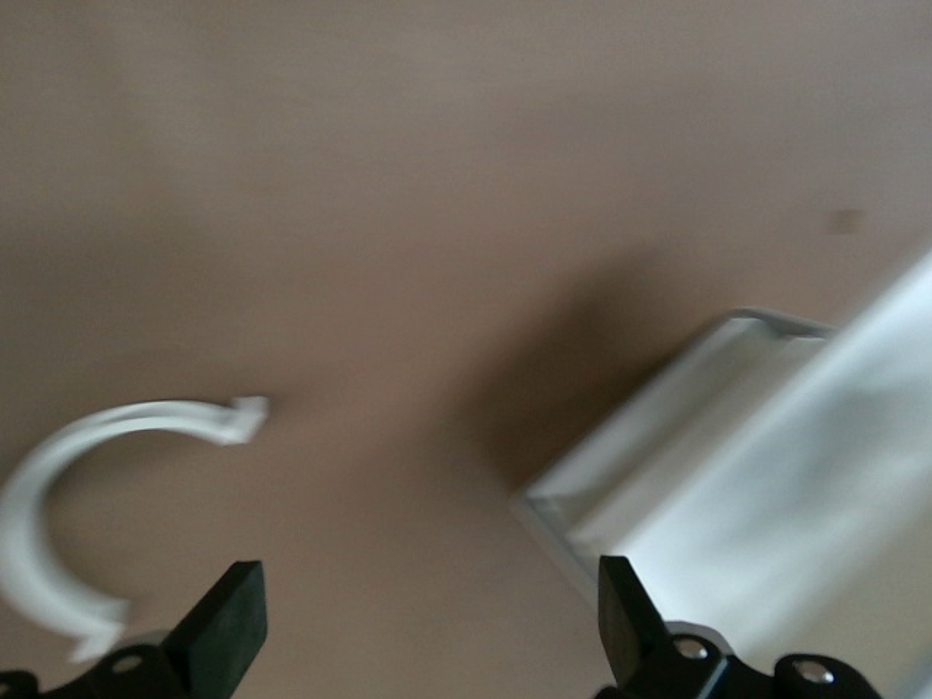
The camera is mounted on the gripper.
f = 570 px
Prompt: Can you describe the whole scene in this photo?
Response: A blurry view looks onto a plain brownish surface with a white C-shaped piece on the left and a pale, open box-like object on the right. Two black gripper fingers reach in from the bottom edge. The pale object casts a dark shadow on the surface.

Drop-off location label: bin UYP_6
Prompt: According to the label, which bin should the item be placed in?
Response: Bin UYP_6

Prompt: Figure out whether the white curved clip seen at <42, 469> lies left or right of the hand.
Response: Left

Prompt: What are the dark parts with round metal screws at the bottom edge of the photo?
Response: Robot gripper fingers

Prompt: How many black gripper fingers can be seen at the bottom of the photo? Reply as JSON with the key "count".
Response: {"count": 2}

